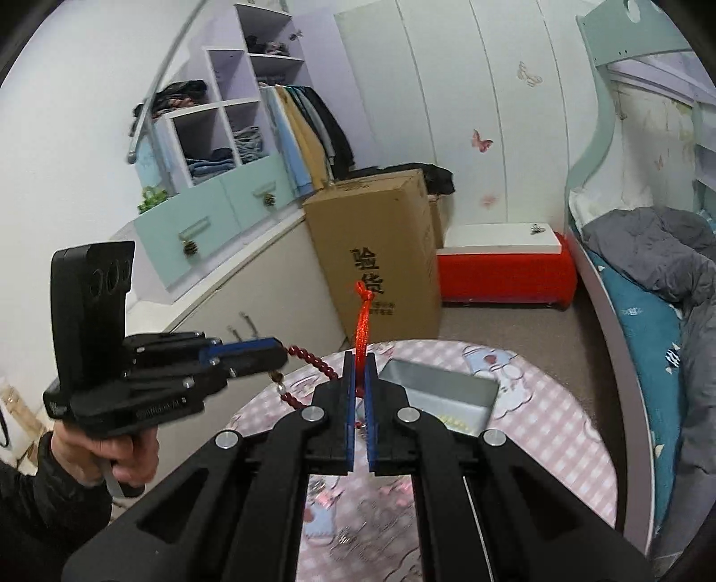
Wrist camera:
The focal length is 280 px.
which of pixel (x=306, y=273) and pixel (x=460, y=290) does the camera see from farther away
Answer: Pixel (x=460, y=290), by depth.
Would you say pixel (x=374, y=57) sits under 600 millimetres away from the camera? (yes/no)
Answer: No
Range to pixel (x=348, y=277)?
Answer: That's 1194 millimetres.
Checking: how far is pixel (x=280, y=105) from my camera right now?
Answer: Roughly 990 millimetres from the viewpoint.
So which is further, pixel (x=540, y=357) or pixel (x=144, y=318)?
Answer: Pixel (x=540, y=357).
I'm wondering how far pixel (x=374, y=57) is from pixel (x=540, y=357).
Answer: Around 1781 millimetres.
